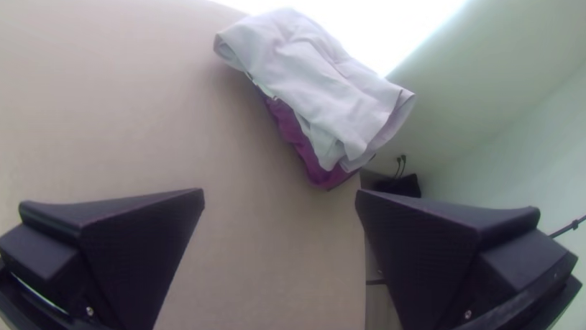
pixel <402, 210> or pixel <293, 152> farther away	Pixel <293, 152>.
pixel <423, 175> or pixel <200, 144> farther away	Pixel <423, 175>.
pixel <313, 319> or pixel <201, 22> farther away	Pixel <201, 22>.
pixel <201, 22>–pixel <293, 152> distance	0.299 metres.
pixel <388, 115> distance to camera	0.301 metres.
